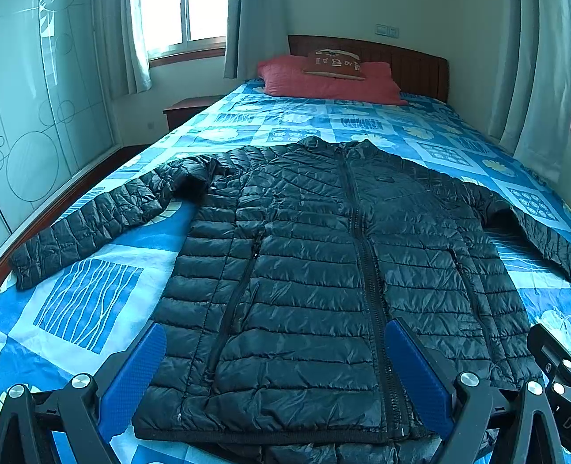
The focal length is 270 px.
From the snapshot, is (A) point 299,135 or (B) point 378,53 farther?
(B) point 378,53

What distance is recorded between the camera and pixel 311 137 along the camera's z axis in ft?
2.182

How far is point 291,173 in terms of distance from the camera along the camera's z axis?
533mm

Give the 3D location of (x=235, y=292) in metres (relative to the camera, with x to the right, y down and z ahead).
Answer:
(-0.056, 0.068, 0.296)

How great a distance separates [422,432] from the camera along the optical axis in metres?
0.162

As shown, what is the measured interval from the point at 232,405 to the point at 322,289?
165 millimetres

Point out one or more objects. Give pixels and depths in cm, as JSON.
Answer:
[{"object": "black quilted puffer jacket", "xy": [317, 270], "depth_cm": 32.4}, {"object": "blue patterned bedspread", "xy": [87, 297], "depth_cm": 29.1}]

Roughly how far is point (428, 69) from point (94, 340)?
214.4cm

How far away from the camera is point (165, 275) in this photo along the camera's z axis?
13.10 inches

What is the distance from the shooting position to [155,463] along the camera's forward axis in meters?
0.148

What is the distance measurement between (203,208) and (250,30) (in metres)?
1.641

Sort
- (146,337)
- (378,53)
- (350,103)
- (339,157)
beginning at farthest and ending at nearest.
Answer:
(378,53), (350,103), (339,157), (146,337)

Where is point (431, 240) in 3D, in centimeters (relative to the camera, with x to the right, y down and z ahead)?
(23.1, 1.1, 38.2)

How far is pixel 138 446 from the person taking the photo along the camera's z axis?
0.157m

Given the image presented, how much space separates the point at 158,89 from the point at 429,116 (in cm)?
195.3

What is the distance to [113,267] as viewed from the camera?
0.337 meters

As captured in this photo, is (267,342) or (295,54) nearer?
(267,342)

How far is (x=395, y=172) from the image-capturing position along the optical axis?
1.874 feet
